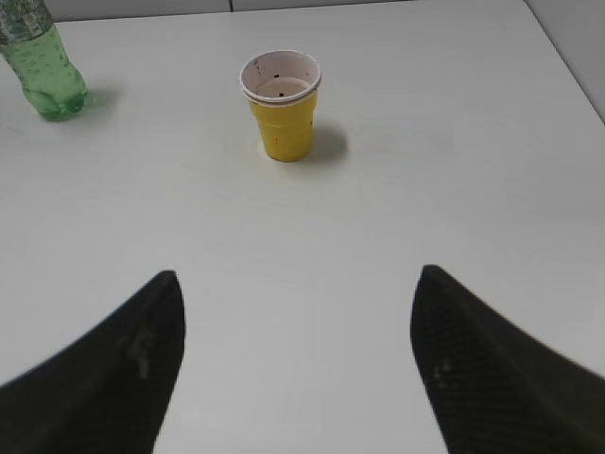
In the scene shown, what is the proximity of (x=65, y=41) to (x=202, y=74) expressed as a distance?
0.209m

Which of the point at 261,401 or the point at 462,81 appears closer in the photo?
the point at 261,401

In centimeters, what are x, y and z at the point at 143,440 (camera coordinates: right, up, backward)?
(-3.2, -4.5, -9.2)

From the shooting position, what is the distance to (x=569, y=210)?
0.396 meters

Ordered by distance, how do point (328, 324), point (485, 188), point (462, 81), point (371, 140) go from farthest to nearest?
point (462, 81), point (371, 140), point (485, 188), point (328, 324)

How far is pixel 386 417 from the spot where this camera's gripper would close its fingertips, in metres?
0.217

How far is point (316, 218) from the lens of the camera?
404 millimetres

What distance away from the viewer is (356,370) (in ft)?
1.051

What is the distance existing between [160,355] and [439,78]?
48.6 cm

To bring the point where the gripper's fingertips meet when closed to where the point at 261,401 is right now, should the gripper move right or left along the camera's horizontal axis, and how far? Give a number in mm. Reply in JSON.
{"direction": "left", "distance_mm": 28}

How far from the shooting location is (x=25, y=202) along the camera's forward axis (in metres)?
0.433

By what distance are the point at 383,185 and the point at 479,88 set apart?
17.7cm

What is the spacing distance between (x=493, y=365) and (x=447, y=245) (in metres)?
0.311

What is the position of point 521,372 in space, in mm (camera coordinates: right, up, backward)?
(35, -26, -75)

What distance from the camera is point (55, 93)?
1.586 ft

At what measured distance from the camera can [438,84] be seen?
51.0cm

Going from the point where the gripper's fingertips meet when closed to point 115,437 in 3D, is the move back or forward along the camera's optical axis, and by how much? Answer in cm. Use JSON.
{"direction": "back", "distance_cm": 4.4}

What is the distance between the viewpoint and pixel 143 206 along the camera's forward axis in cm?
42.3

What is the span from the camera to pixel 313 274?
36.9 centimetres

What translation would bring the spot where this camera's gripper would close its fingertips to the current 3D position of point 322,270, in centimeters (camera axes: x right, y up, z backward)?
(1.6, -2.3, -25.0)

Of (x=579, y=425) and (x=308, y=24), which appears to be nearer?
(x=579, y=425)

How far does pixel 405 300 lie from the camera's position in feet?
1.153

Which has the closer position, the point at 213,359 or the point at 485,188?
the point at 213,359

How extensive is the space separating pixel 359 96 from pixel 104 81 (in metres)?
0.298

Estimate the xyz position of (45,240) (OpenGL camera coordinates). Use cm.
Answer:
(-22.4, -2.7, -40.4)

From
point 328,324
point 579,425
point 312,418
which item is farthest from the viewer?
point 328,324

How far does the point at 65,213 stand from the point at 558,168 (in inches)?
17.64
